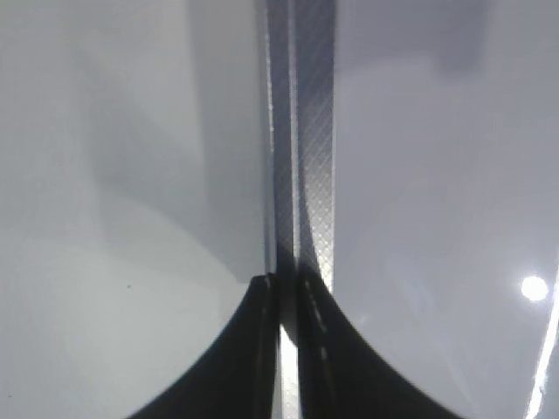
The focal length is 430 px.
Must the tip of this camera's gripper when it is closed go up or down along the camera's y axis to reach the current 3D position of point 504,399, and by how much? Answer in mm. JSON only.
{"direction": "down", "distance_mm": 36}

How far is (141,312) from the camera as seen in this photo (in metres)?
0.142

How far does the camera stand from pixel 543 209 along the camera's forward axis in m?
0.124

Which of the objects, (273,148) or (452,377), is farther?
(452,377)

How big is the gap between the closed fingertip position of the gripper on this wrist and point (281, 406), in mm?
39

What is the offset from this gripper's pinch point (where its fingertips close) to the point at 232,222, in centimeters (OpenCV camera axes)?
(-1.7, -2.7, 1.4)

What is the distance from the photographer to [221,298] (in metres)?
0.144

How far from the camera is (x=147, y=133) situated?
0.395 feet

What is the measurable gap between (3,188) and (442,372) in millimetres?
145

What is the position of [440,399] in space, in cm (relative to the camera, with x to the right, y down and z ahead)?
(5.5, 7.0, 14.9)

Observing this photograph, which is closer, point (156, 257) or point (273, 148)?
point (273, 148)

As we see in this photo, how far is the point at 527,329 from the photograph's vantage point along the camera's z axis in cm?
13.9

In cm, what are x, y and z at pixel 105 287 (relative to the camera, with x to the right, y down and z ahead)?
(-5.5, 2.9, 13.7)

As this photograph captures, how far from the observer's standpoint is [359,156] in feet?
0.364

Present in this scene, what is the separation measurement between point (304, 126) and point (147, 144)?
47 mm

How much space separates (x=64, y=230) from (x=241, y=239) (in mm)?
52

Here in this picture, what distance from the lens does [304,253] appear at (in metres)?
0.114

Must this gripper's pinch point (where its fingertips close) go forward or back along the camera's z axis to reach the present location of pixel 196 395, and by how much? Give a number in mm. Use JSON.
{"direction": "back", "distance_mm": 54}

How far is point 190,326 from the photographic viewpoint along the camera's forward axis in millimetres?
146

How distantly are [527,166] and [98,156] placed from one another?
0.390ft

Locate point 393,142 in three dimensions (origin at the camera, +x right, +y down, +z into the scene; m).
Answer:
(0.030, -0.014, 0.112)

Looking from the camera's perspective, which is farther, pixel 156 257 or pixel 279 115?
pixel 156 257

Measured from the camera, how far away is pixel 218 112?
120 millimetres

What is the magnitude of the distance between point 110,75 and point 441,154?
9.0 centimetres

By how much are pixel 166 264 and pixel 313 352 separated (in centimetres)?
6.9
